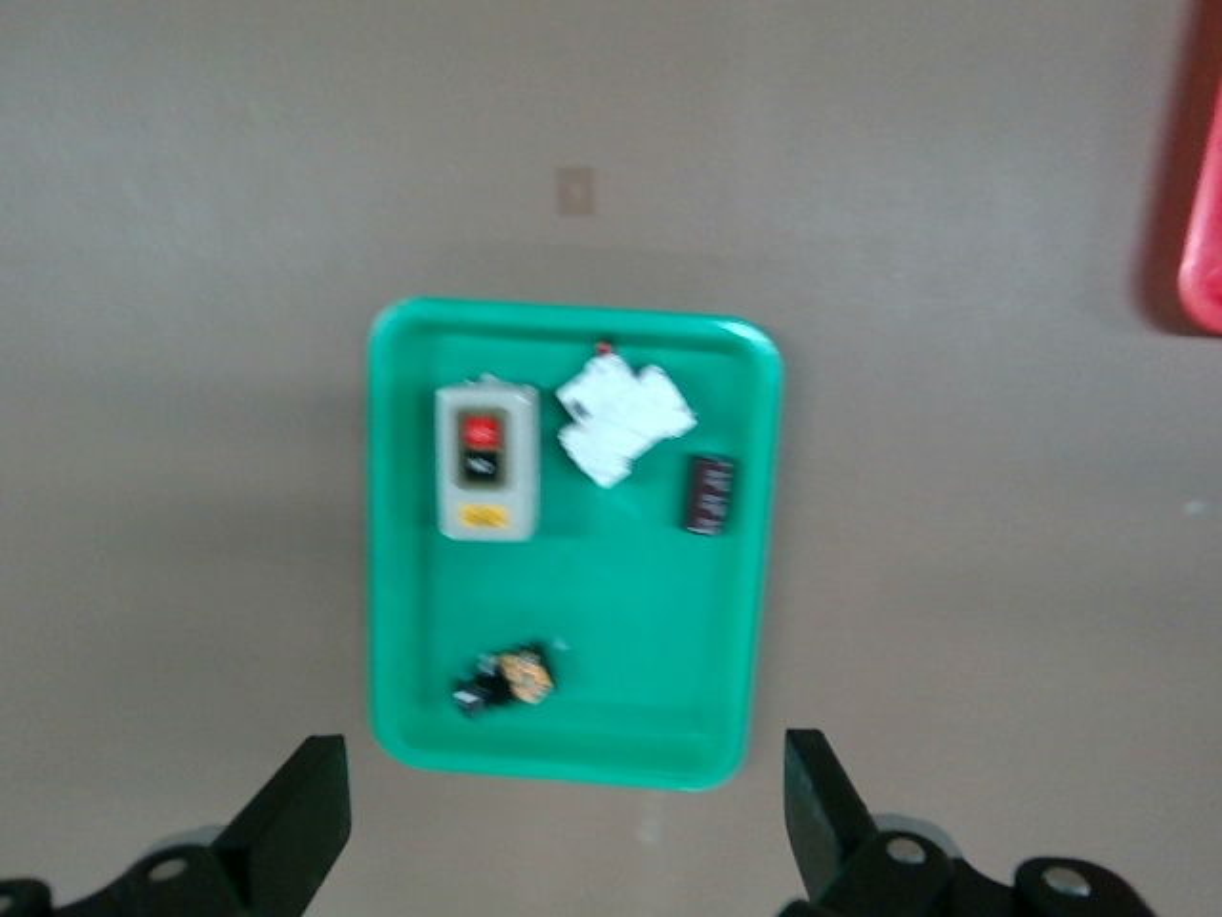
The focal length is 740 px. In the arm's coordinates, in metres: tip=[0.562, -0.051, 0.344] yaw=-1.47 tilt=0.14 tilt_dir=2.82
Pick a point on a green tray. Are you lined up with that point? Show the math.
Green tray: pixel (611, 633)
Spot straight below the gripper: (628, 458)
Gap right in the image ≈ -0.016 m
Gap up in the image ≈ -0.135 m
Image right, in the arm's axes = (cos(yaw), sin(yaw)) = (cos(-1.47), sin(-1.47)) = (0.101, -0.995)
Image up, in the arm's axes = (-sin(yaw), cos(yaw)) = (0.995, 0.101)
Move = gap right · image right + gap up · image up = -0.016 · (0.101, -0.995) + (-0.135) · (0.995, 0.101) = (-0.136, 0.002) m
Target = tip + move = (0.562, -0.051) + (-0.136, 0.002) = (0.426, -0.049) m
Length of the move = √((-0.136)² + 0.002²) = 0.136 m
Lined up (within 0.02 m)? 0.136 ≥ 0.02, so no
